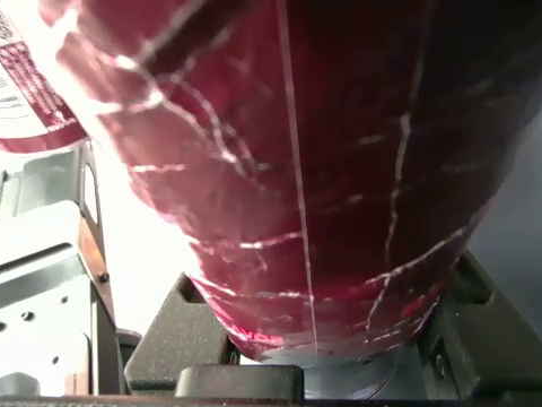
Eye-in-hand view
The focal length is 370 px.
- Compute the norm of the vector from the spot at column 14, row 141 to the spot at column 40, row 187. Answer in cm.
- 25.3cm
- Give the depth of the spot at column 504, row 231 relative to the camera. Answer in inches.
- 7.3in
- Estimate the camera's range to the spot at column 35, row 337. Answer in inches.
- 12.9in
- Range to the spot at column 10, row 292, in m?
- 0.352m
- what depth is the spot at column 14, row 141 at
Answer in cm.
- 16.7cm
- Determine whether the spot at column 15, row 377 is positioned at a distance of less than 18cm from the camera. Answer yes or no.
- No
